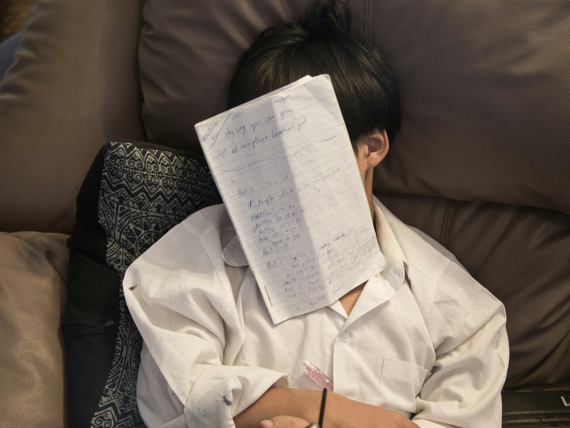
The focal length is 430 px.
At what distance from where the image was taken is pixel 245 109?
22.2 inches

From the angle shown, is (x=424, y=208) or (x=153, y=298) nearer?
(x=153, y=298)

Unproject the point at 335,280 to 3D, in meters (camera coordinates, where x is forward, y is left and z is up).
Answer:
(0.66, -0.08, -0.10)

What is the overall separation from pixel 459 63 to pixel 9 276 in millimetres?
817

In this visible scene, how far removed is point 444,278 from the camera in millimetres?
730

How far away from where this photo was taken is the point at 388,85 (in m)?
0.71

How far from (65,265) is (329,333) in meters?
0.50

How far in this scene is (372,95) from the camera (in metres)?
0.69

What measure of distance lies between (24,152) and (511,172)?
0.87 metres

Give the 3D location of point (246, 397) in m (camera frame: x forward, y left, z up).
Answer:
(0.61, 0.06, -0.26)

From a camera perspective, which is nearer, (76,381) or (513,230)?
(76,381)

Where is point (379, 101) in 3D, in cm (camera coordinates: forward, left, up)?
(70, -15, 18)

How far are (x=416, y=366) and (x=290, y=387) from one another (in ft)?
0.68

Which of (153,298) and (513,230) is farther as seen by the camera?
(513,230)

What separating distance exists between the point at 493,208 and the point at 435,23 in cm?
35

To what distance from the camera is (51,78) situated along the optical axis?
2.72 feet

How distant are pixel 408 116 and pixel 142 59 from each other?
0.52 m

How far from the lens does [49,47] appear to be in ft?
2.74

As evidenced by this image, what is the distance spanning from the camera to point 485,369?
67 centimetres

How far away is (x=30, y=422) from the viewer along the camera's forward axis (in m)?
0.61

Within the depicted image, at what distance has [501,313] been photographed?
0.72m
